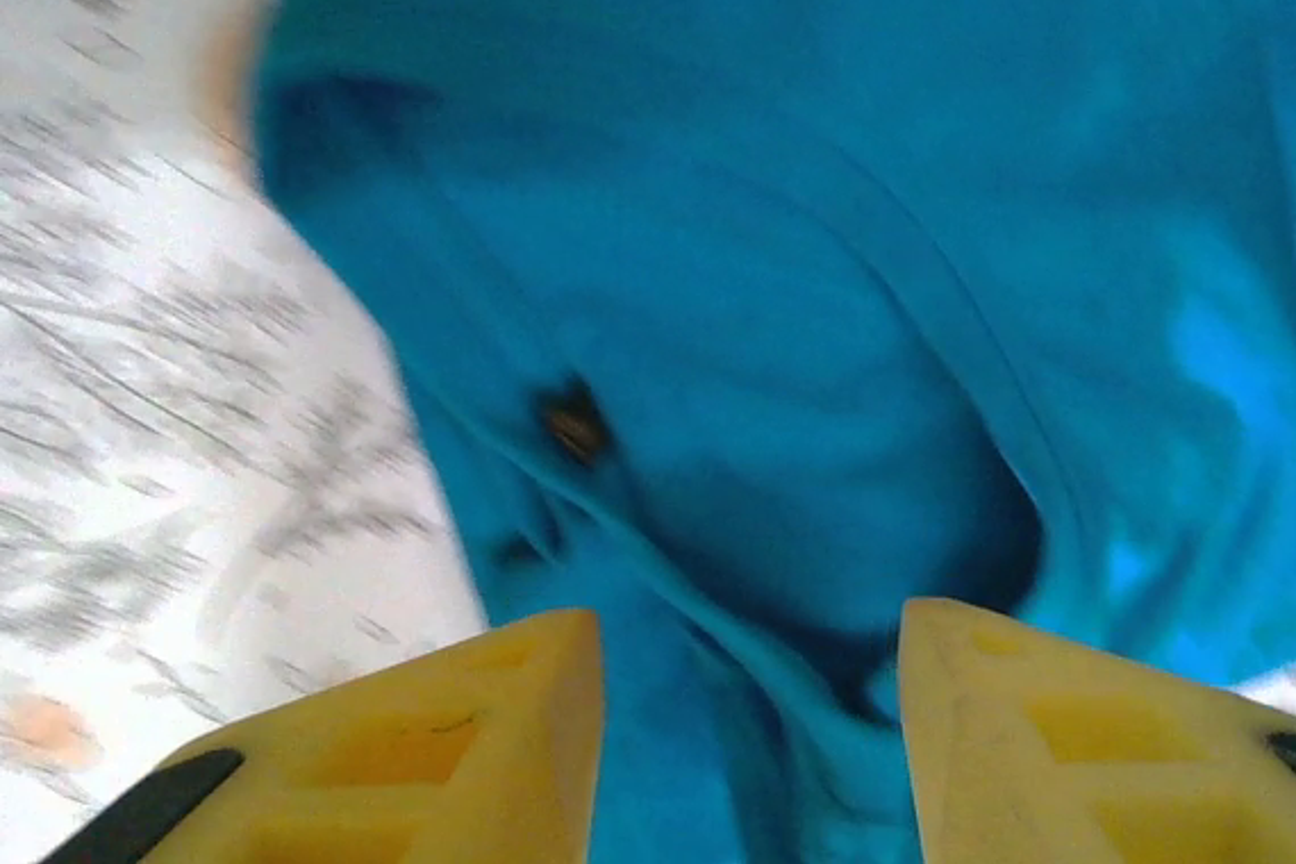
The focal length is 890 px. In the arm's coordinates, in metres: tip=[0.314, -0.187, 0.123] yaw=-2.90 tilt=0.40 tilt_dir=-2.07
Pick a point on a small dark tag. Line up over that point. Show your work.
Small dark tag: at (574, 426)
Spot straight below the gripper: (624, 420)
Offset right in the image ≈ -0.010 m
Offset up in the image ≈ 0.000 m
Image right, in the arm's axes = (cos(yaw), sin(yaw)) = (cos(-2.90), sin(-2.90)) = (-0.971, -0.239)
Image up, in the arm's axes = (-sin(yaw), cos(yaw)) = (0.239, -0.971)
Move = offset right × image right + offset up × image up = -0.010 × (-0.971, -0.239) + 0.000 × (0.239, -0.971) = (0.010, 0.002) m
Target = tip + move = (0.314, -0.187) + (0.010, 0.002) = (0.324, -0.185) m
Length of the move = √(0.010² + 0.002²) = 0.010 m
Already lined up (within 0.02 m)? 0.010 < 0.02, so yes
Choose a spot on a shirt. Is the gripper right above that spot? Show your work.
Shirt: at (910, 119)
Spot straight below the gripper: (624, 420)
Offset right in the image ≈ 0.061 m
Offset up in the image ≈ 0.061 m
Image right, in the arm's axes = (cos(yaw), sin(yaw)) = (cos(-2.90), sin(-2.90)) = (-0.971, -0.239)
Image up, in the arm's axes = (-sin(yaw), cos(yaw)) = (0.239, -0.971)
Move = offset right × image right + offset up × image up = 0.061 × (-0.971, -0.239) + 0.061 × (0.239, -0.971) = (-0.045, -0.074) m
Target = tip + move = (0.314, -0.187) + (-0.045, -0.074) = (0.269, -0.261) m
Length of the move = √((-0.045)² + (-0.074)²) = 0.087 m
Lined up (within 0.02 m)? 0.087 ≥ 0.02, so no
